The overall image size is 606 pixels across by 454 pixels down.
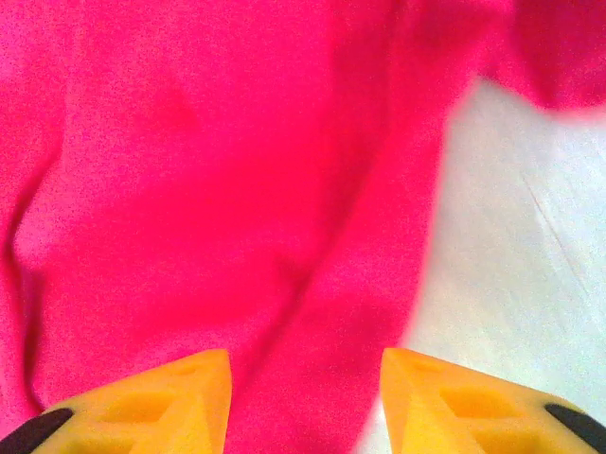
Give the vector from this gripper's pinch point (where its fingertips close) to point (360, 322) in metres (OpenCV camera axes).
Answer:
(0.018, -0.005, 0.028)

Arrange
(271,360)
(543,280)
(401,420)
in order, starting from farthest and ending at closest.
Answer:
1. (271,360)
2. (543,280)
3. (401,420)

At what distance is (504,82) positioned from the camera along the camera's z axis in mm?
92

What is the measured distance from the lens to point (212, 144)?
127 mm

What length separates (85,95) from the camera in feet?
0.447

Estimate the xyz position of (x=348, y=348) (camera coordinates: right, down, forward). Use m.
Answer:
(0.017, 0.040, 0.123)

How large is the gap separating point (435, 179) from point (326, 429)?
9.3 centimetres

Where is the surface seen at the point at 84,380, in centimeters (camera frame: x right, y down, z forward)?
(-9.4, 6.7, 16.2)

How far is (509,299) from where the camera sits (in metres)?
0.103

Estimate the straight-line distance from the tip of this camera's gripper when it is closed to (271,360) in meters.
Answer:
0.042

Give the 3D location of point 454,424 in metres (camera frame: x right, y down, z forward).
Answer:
(0.024, 0.031, 0.058)

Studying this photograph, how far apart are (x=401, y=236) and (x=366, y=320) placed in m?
0.030

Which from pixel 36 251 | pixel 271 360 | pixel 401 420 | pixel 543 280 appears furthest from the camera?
pixel 36 251

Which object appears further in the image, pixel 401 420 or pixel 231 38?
pixel 231 38

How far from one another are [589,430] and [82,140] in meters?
0.165

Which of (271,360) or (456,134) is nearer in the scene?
(456,134)

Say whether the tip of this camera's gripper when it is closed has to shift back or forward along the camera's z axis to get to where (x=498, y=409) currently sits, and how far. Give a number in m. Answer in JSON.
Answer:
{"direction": "back", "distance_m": 0.027}

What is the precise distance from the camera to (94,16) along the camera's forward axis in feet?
0.429

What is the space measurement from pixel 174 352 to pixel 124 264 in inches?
1.58

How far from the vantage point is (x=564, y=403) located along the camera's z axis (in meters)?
0.064

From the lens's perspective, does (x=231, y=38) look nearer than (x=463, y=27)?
No

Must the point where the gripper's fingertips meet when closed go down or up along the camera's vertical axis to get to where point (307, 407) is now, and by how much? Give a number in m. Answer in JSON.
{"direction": "down", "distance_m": 0.027}

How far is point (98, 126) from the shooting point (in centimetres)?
13.7

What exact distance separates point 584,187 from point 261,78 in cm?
9.4

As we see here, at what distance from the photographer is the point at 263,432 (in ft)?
0.443

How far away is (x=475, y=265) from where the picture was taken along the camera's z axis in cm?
10.5

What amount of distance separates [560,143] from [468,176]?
2.2 cm
